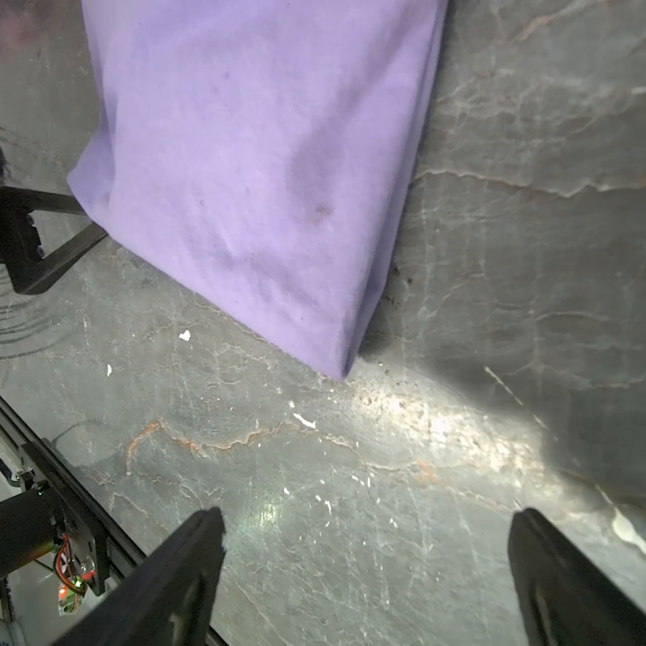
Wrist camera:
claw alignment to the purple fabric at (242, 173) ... Left: 1.7 inches, then up: 3.0 inches
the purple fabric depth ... 4.9 inches
